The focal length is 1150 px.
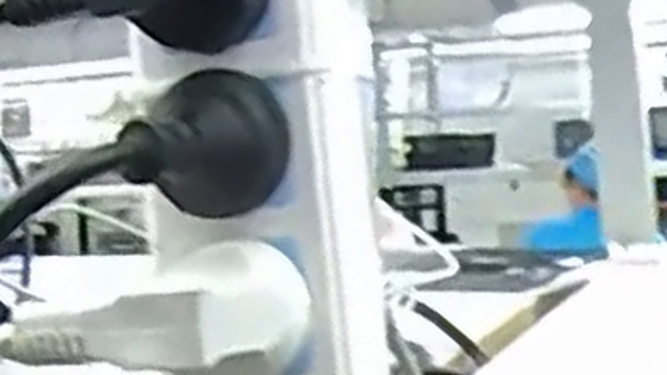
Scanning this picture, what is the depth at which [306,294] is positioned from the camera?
0.936ft

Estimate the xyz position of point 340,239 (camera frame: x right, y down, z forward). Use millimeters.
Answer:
(2, 13, 293)

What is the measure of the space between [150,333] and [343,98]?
78 millimetres

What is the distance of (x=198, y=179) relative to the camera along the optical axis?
27.5 cm

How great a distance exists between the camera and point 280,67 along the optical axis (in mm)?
287

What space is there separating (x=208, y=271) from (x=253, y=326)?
18 millimetres

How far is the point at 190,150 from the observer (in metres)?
0.26

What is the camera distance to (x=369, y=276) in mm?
306

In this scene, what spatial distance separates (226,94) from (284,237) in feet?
0.13

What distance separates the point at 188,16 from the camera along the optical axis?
0.895 ft

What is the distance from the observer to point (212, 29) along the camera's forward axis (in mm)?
282

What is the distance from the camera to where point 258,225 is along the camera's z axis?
0.955 feet

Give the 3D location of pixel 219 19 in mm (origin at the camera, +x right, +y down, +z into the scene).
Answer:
(-28, -41, 281)

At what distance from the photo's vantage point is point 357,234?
30.3 centimetres

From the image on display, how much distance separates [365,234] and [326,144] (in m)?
0.03

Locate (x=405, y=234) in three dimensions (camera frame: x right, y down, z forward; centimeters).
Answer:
(4.0, 2.6, 66.7)
